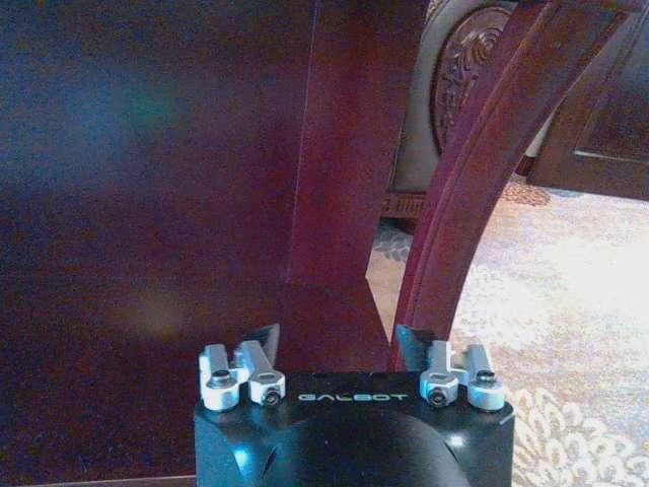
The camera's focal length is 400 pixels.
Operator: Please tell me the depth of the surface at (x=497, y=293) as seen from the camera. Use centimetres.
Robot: 108.3 centimetres.
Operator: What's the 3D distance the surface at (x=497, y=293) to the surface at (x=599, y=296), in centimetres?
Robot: 32.5 centimetres.
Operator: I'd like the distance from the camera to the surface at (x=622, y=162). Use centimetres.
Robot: 172.3 centimetres.
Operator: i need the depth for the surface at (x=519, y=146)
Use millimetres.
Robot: 361 millimetres.
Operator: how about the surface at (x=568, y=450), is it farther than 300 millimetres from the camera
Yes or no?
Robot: Yes.
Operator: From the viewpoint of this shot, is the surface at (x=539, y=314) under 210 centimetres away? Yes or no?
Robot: Yes.
